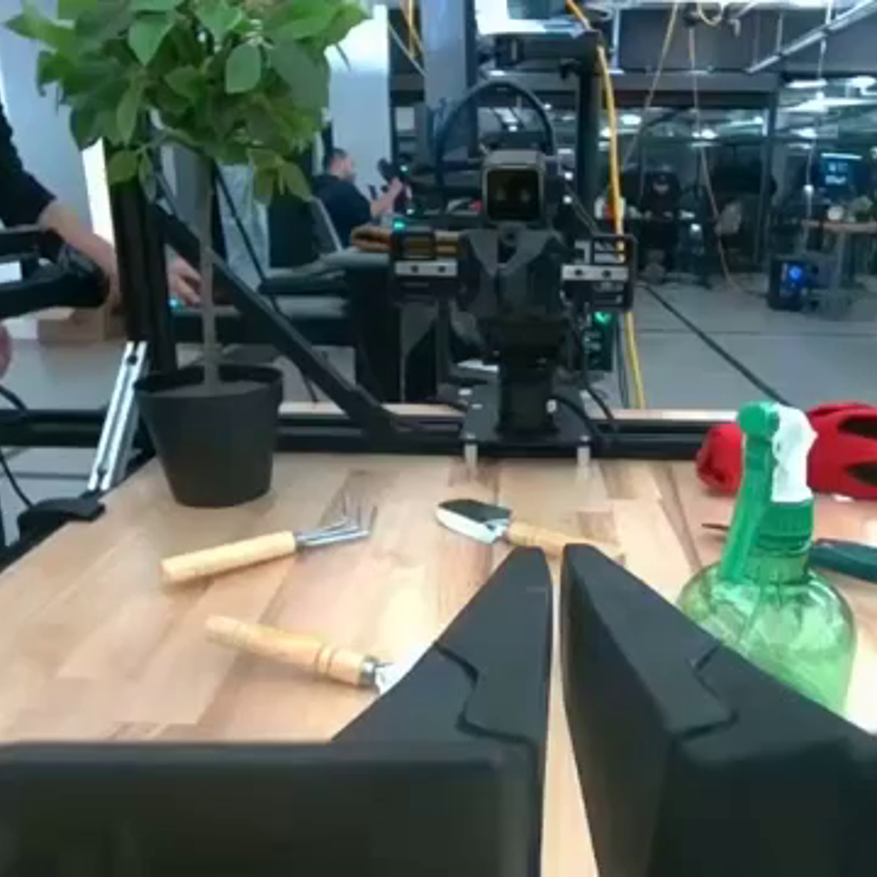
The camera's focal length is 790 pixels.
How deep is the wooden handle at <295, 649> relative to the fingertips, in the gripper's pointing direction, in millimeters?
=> 258 mm along the approach axis.
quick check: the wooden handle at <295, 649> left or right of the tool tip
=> For the wooden handle at <295, 649>, it's left.
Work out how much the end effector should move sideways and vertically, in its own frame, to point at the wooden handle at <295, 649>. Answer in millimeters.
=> Shift 108 mm to the left and 194 mm down.
